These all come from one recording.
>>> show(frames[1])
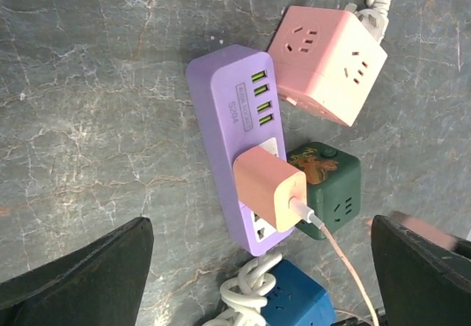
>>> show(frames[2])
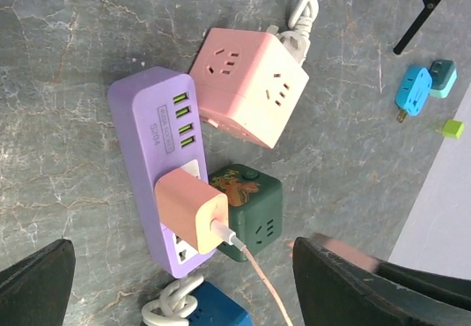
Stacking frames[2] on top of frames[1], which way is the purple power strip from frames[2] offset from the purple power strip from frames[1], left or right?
left
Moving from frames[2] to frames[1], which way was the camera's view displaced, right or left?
left
